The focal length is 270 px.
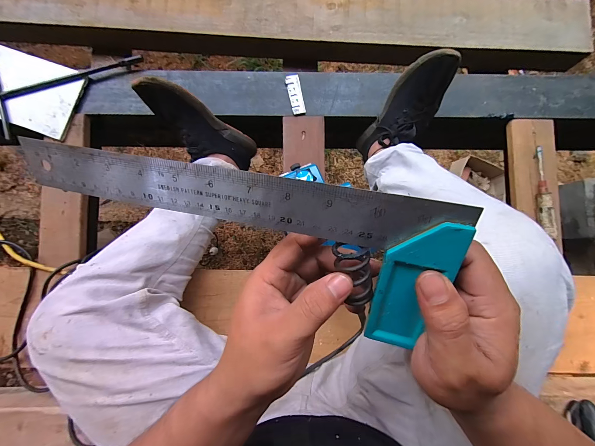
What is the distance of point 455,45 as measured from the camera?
648 millimetres

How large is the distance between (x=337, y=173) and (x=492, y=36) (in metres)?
0.965

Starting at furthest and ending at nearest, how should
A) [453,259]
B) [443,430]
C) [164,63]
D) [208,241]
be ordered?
[164,63]
[208,241]
[443,430]
[453,259]

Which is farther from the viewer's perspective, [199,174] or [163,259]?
[163,259]

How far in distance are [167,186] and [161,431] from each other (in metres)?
0.188

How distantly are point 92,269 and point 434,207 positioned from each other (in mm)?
437

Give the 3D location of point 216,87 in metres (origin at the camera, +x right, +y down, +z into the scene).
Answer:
(-0.179, -0.298, 0.590)

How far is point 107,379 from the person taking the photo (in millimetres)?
314

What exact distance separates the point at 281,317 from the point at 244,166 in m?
0.504

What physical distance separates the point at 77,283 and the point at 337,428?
1.221 feet

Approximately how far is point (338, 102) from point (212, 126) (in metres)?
0.276

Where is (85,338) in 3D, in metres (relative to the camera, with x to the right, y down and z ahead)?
(-0.255, 0.139, 0.324)

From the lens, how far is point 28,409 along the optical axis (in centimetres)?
46.3

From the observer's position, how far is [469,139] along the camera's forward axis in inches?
31.82

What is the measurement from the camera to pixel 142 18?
0.648 meters

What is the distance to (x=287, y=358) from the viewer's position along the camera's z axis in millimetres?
164

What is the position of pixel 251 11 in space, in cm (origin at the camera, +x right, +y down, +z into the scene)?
(-11.2, -51.5, 65.5)

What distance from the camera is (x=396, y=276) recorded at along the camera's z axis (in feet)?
0.545

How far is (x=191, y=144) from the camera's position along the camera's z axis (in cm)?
54.6

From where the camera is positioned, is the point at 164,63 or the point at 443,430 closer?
the point at 443,430

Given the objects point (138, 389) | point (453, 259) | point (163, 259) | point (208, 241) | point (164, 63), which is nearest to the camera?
point (453, 259)

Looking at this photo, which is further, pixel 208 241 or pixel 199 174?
pixel 208 241

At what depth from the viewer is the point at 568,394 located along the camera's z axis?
0.494 meters
